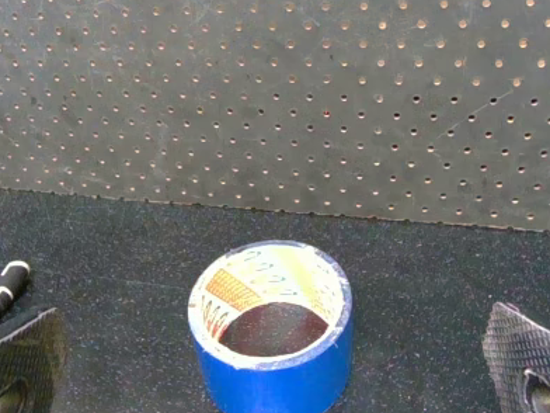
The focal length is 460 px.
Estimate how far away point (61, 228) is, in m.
0.401
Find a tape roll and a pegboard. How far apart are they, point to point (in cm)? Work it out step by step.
Tape roll: at (270, 294), depth ≈ 29.9 cm
Pegboard: at (453, 70), depth ≈ 31.2 cm
Difference in the image plane ≈ 19.4 cm
Depth difference = 31.2 − 29.9 = 1.3 cm
Distance = √(difference in the image plane² + depth difference²) = √(19.4² + 1.3²) = 19.4 cm
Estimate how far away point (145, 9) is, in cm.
34.6
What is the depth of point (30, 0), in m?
0.365
